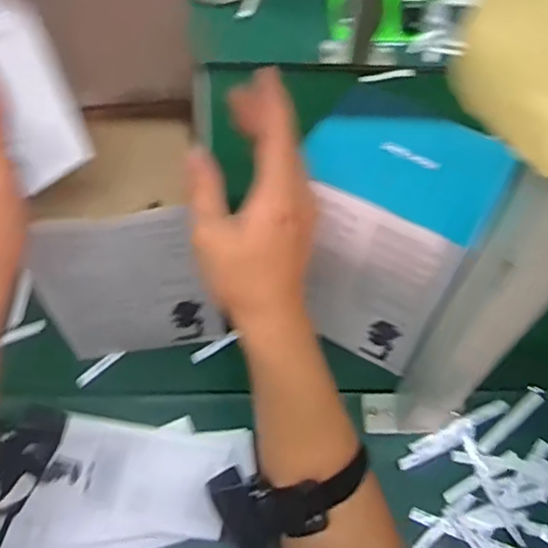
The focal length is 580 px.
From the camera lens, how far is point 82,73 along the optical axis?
43.1cm

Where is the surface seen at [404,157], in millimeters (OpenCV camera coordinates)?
(101, -90, 447)

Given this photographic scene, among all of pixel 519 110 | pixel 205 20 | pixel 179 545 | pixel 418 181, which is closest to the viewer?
pixel 519 110

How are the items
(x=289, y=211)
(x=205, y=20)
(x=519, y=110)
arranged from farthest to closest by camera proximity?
(x=205, y=20), (x=289, y=211), (x=519, y=110)

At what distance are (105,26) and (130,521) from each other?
15.63 inches

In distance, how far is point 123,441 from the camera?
521mm

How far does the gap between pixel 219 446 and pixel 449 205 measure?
11.60 inches

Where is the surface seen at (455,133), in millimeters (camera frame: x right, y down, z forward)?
(140, -109, 447)

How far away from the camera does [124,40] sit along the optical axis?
423 millimetres

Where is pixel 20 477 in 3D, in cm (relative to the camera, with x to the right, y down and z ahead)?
(-17.0, 13.7, 38.7)

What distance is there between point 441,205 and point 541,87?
203 millimetres

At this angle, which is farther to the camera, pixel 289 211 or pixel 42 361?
pixel 42 361

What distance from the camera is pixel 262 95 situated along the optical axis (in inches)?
14.29

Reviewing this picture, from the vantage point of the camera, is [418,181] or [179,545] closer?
[418,181]

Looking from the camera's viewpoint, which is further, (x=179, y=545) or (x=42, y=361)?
(x=42, y=361)

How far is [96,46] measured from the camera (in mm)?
420

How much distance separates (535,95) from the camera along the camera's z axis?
224mm

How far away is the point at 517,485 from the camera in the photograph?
0.543m

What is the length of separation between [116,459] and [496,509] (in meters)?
0.352

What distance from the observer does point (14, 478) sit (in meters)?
0.384

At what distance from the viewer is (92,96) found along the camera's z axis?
0.445 meters

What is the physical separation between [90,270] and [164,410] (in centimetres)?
18.1

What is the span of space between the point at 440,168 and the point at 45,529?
440 mm
